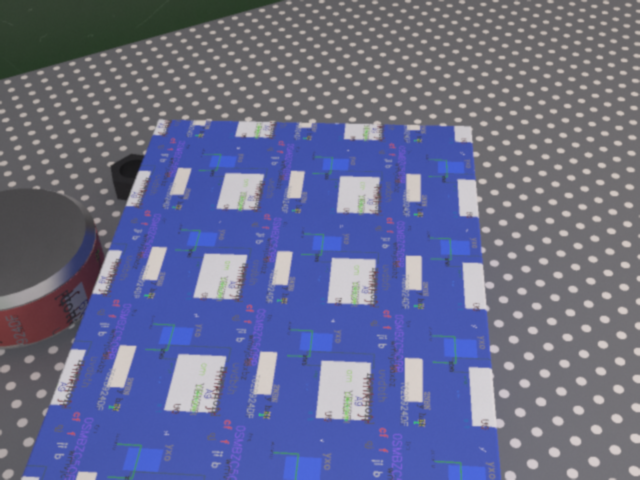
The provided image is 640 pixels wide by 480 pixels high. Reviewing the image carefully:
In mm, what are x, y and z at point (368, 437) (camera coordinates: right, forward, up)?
(16, 278, -67)

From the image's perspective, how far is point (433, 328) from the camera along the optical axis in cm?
31.2

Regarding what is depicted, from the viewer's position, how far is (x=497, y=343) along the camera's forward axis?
38.6 centimetres

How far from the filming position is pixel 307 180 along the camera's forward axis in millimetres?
378

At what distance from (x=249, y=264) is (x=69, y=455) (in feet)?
0.342

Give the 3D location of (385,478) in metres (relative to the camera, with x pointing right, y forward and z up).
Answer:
(0.021, 0.267, -0.077)

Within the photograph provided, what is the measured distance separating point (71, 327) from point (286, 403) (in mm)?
157

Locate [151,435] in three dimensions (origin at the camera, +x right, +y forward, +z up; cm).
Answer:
(-5.7, 28.2, -6.7)

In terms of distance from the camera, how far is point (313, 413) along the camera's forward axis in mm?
286

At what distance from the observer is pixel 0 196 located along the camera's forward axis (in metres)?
0.421

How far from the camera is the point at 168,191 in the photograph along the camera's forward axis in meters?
0.375

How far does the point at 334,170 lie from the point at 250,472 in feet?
0.521

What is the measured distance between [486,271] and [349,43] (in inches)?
9.33

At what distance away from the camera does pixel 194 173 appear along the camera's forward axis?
1.261 ft

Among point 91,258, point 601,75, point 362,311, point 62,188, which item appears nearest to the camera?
point 362,311

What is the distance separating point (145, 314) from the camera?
0.322 meters

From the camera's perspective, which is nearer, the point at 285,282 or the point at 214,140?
the point at 285,282

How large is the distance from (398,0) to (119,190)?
11.23 inches

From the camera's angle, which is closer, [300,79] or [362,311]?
[362,311]

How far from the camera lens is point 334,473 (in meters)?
0.269

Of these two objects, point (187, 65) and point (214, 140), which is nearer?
point (214, 140)

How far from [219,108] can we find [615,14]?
0.301 metres

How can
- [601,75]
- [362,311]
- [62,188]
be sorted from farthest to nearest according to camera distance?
1. [601,75]
2. [62,188]
3. [362,311]
